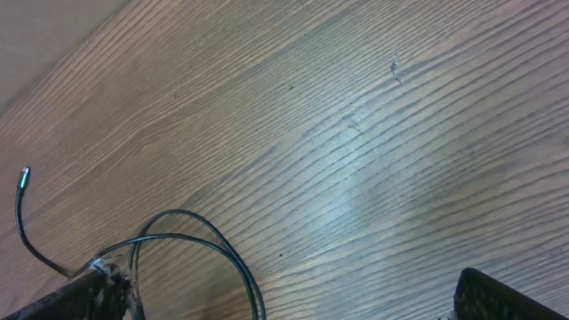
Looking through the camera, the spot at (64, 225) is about 0.45 m away.
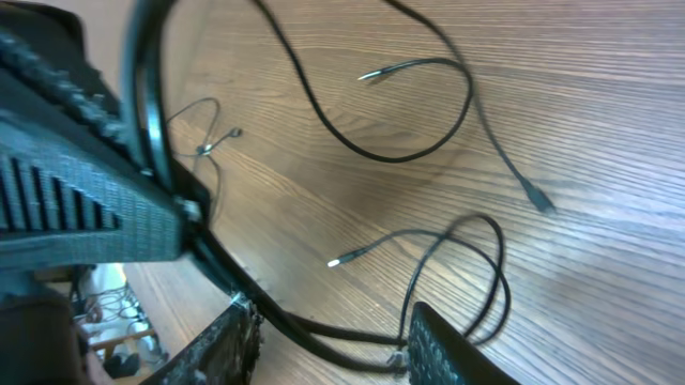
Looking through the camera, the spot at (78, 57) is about 0.10 m away.
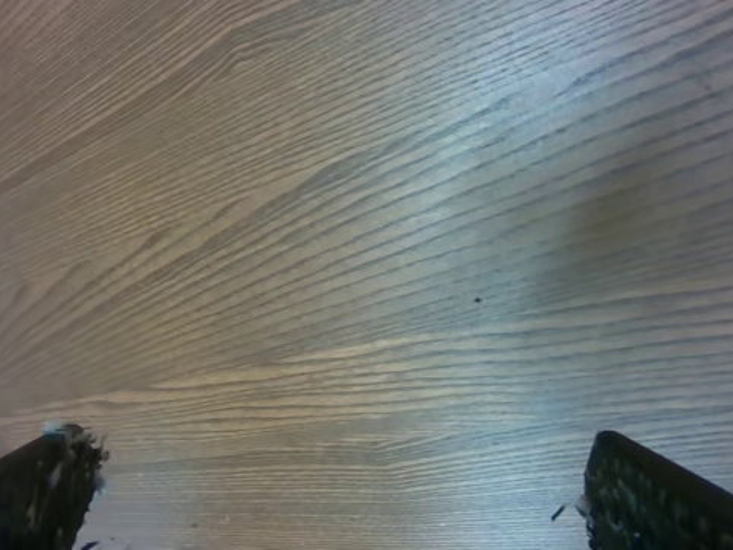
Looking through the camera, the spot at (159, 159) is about 0.36 m away.
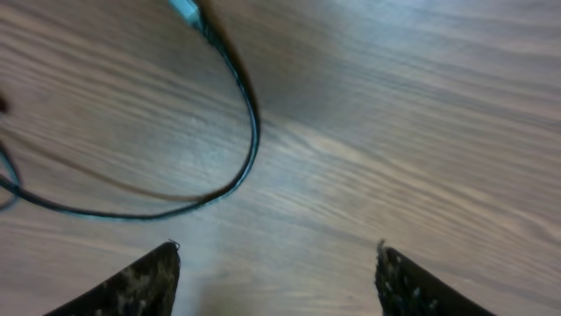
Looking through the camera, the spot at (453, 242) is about 0.22 m away.
